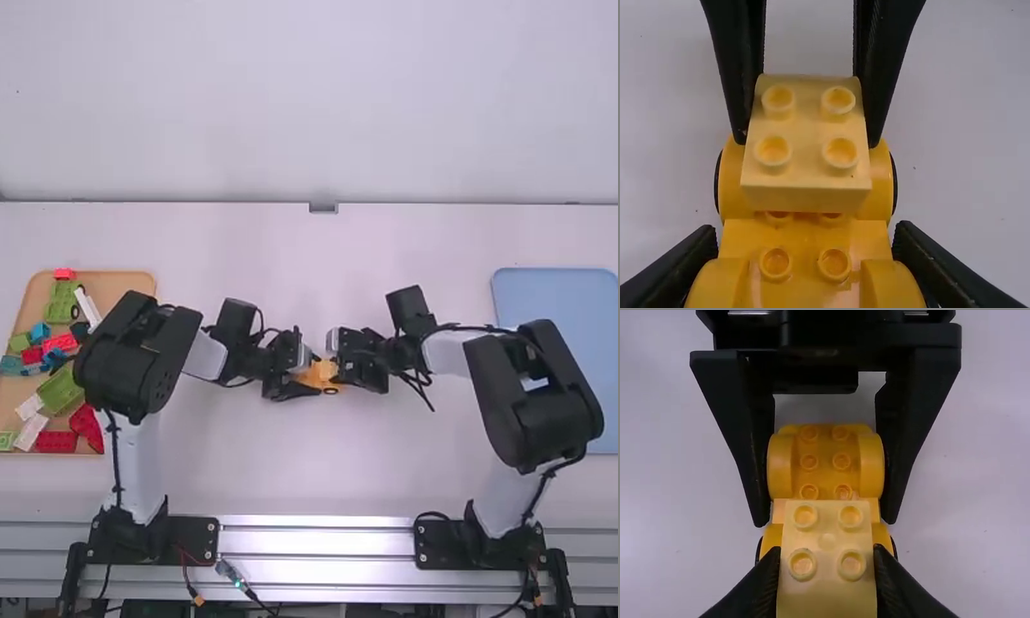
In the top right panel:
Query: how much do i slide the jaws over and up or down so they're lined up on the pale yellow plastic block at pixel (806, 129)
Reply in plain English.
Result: Move the gripper 0.0 inches to the right and 1.5 inches up.
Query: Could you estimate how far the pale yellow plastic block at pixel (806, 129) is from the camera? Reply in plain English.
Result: Depth: 3.2 inches.
